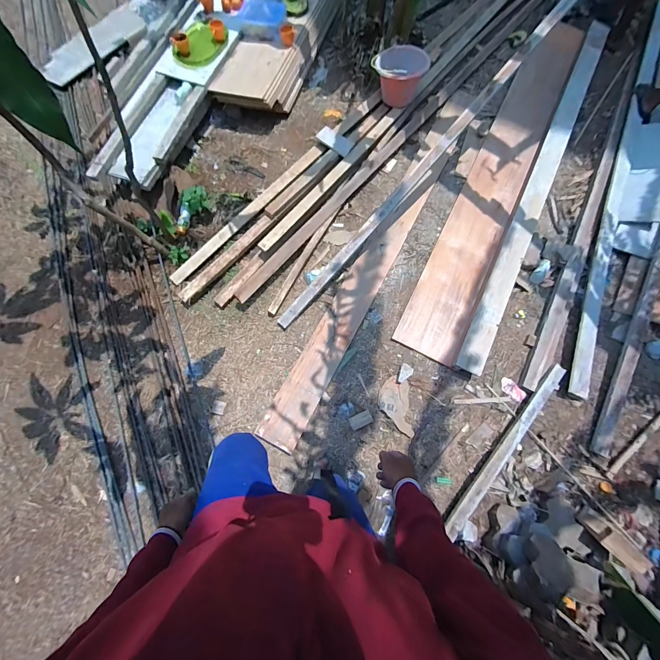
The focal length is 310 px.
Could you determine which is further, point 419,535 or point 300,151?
point 300,151

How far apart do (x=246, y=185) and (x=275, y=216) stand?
31.4 centimetres

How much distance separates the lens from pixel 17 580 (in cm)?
121.3

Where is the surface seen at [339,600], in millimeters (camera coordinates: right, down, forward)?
(8, 215, 248)

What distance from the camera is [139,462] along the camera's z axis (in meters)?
1.342

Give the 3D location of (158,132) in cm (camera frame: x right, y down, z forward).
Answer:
(-93.4, -107.6, 168.8)

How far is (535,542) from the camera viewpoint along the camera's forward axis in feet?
3.354

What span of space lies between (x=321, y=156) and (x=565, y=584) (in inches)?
80.54

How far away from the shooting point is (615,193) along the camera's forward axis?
5.623 feet

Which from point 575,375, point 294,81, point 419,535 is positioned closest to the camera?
point 419,535

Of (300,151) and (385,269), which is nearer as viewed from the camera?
(385,269)

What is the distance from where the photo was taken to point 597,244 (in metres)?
1.633

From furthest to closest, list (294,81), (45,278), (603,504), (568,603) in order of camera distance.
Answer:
(294,81) → (45,278) → (603,504) → (568,603)

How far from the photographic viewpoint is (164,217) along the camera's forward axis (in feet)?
5.562

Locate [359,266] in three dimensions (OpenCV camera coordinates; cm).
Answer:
(15.4, -33.2, 163.1)

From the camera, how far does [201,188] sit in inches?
66.60

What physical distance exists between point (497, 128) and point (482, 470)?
6.476 feet

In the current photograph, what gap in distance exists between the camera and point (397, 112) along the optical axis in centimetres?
184.9

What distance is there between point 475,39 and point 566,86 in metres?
0.664

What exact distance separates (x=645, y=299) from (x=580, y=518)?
3.532 ft

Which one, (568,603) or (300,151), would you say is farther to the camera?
(300,151)

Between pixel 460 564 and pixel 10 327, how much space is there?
2.108 m

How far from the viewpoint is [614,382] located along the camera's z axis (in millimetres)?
1409
